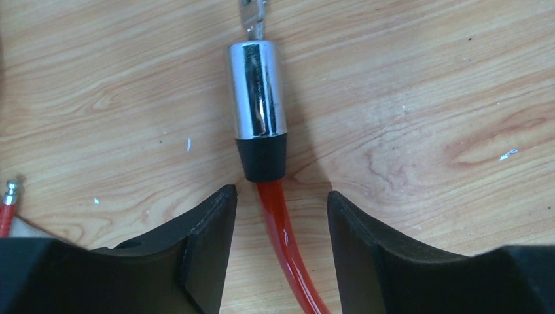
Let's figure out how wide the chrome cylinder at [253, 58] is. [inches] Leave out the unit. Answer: 0.9
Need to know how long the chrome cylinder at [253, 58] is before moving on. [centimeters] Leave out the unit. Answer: 4.1
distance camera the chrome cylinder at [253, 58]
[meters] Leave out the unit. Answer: 0.118
